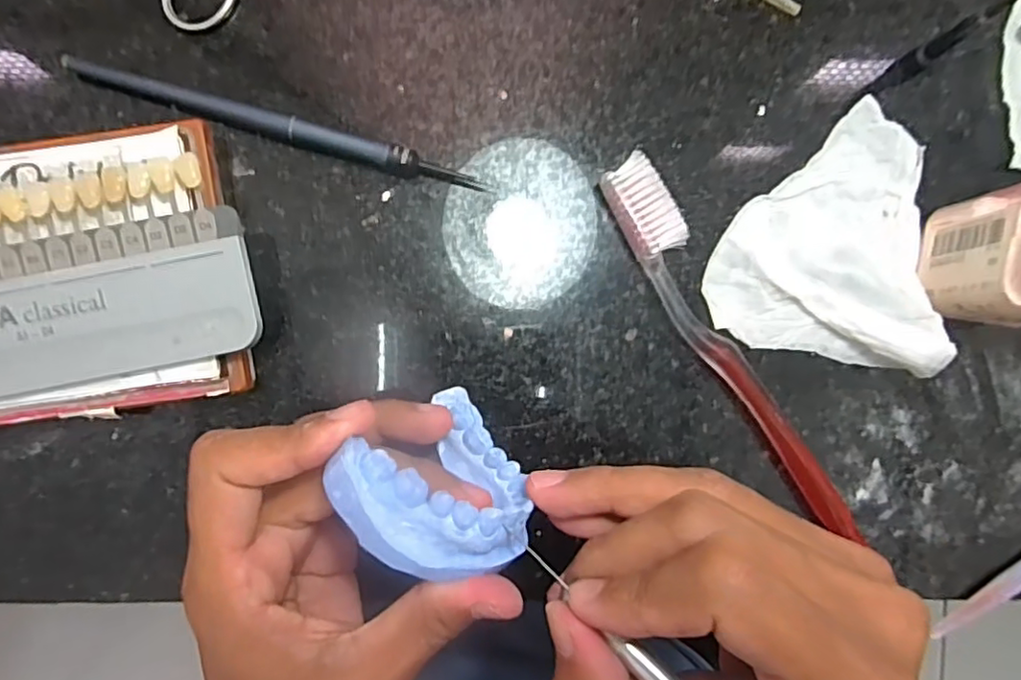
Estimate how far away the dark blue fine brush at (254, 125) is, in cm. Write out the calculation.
Edge pixels: (65, 68), (485, 185)
Actual span across the view ≈ 16.0 cm
Span in pixels = sqrt((485 - 65)^2 + (185 - 68)^2) = 436 px
Focal length ≈ 630 px
Distance from the camera = focal length * actual span / span in pixels = 630 * 16.0 / 436 = 23.1 cm
